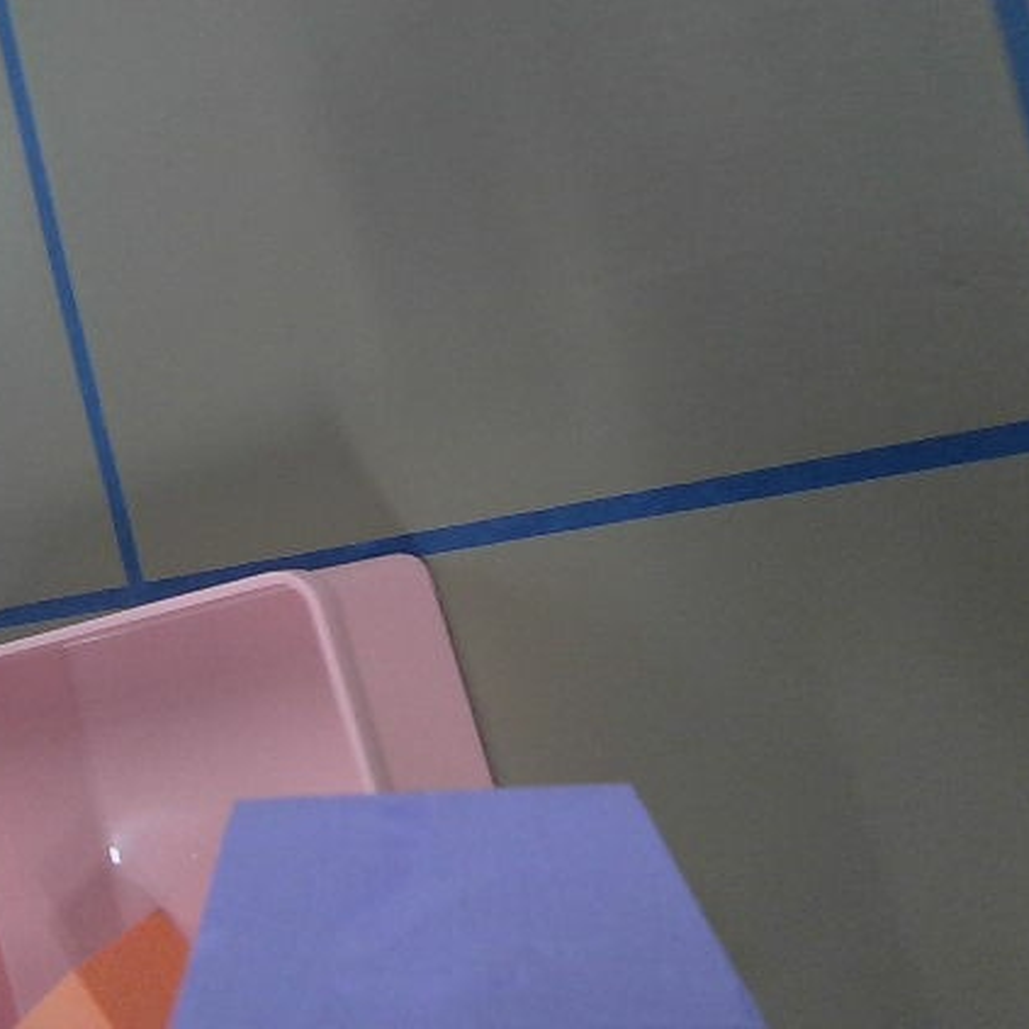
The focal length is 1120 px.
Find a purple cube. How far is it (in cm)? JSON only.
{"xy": [482, 908], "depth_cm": 11.8}
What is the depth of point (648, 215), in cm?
40.4
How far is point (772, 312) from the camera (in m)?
0.386
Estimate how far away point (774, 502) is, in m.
0.391
